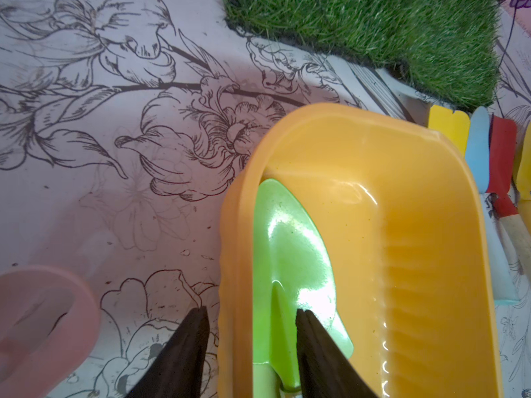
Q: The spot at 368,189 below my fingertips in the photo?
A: no
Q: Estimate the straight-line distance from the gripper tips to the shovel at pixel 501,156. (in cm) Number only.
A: 36.4
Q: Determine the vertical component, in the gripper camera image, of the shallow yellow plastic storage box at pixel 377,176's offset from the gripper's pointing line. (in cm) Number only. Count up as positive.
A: 2.8
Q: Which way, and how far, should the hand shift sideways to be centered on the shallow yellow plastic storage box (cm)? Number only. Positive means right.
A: 8.7
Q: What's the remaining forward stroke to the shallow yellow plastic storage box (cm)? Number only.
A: 8.5
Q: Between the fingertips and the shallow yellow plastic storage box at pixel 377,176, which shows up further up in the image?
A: the shallow yellow plastic storage box at pixel 377,176
